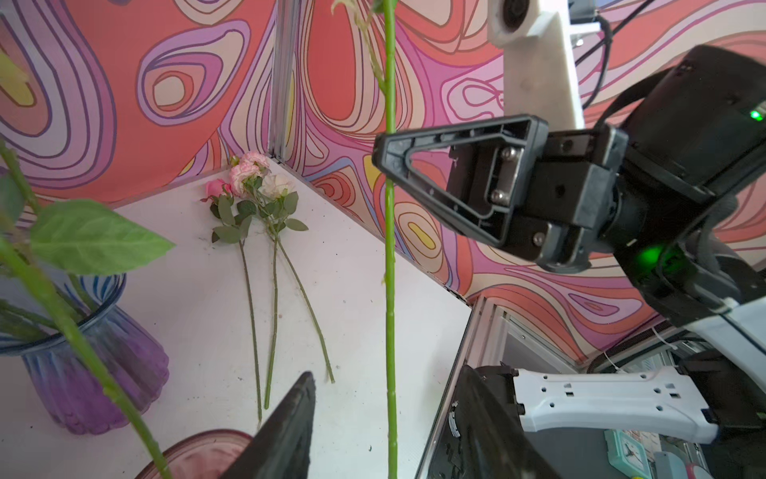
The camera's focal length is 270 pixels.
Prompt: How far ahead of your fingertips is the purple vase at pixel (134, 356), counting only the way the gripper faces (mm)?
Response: 151 mm.

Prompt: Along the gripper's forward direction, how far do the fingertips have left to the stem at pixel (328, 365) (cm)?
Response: 25.9 cm.

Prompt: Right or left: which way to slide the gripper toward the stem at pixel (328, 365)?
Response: Left.

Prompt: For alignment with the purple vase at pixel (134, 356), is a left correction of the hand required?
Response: Yes.

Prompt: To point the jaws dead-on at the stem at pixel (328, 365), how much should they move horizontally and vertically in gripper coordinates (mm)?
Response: 95 mm to the left, then 306 mm down.

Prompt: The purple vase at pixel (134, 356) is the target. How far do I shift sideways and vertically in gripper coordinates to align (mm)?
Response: 277 mm to the left, then 158 mm down.

